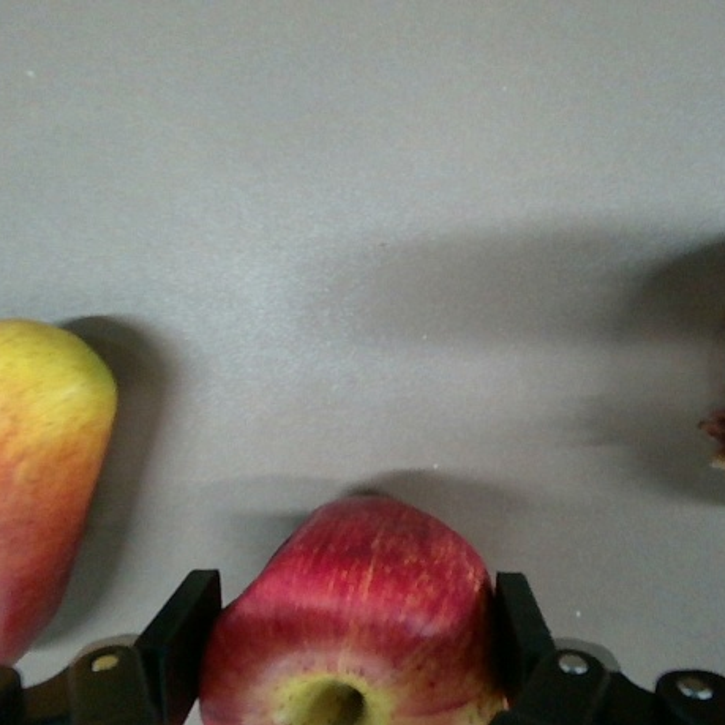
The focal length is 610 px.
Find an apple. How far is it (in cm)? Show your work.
Pixel: (353, 651)
Endpoints: (215, 626), (490, 626)
Apparent size = 490 - 215 = 275 px
Actual size ~ 5.9 cm
Distance from the camera = focal length * actual size / apparent size = 610 * 5.9 / 275 = 13.1 cm
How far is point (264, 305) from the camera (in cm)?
17.8
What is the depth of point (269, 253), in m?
0.176
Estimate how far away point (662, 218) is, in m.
0.161
